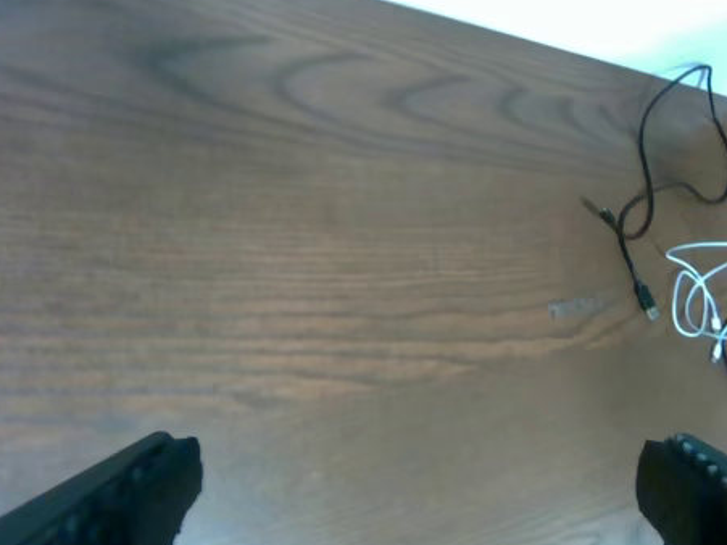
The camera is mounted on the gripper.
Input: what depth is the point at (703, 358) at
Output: 60.5 centimetres
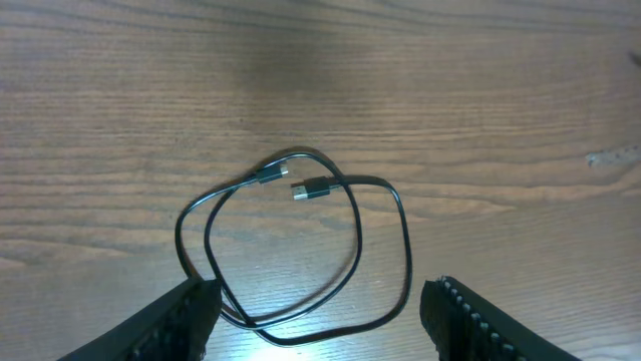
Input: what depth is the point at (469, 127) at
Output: 33.8 centimetres
